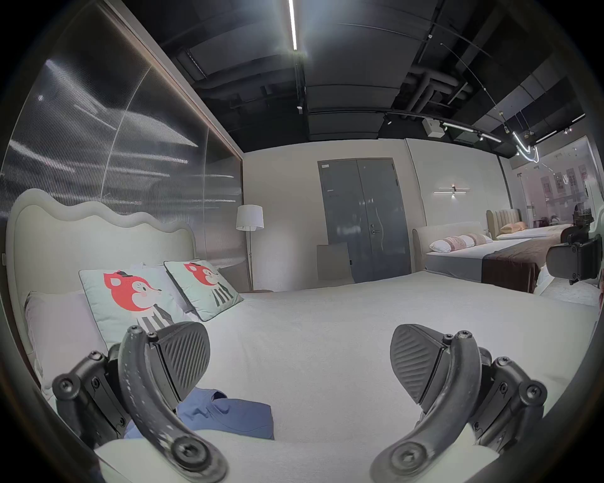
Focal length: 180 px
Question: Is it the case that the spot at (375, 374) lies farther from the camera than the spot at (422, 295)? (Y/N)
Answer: N

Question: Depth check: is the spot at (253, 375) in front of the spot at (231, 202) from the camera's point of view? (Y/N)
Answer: Y

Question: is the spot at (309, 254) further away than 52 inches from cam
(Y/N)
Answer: Y

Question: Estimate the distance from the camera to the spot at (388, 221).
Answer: 113.5 inches

